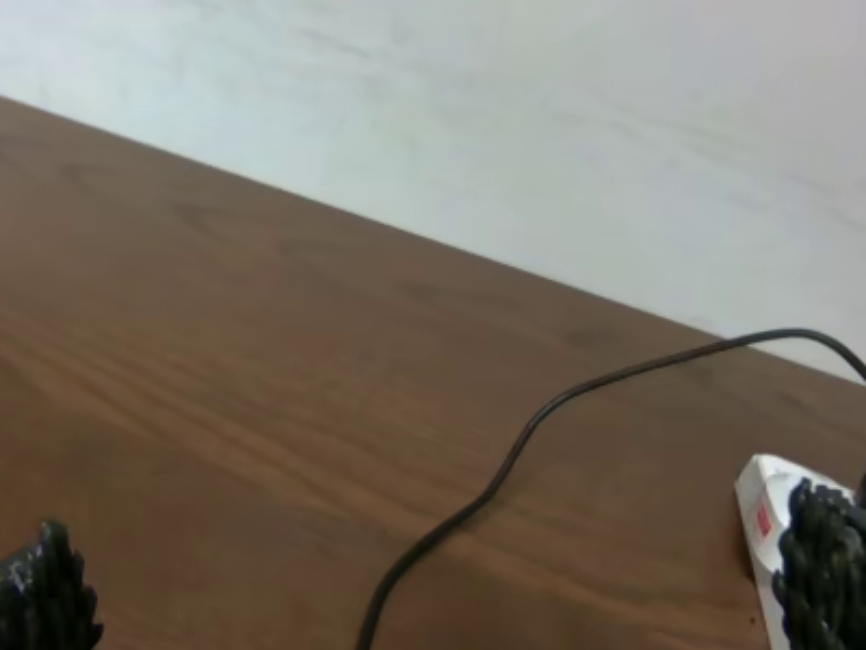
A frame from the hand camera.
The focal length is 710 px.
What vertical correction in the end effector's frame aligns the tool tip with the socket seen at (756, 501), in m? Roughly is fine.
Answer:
0.16 metres down.
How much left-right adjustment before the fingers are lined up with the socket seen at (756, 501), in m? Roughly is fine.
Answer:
0.17 metres right.
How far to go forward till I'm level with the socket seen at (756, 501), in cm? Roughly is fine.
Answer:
Approx. 22 centimetres.
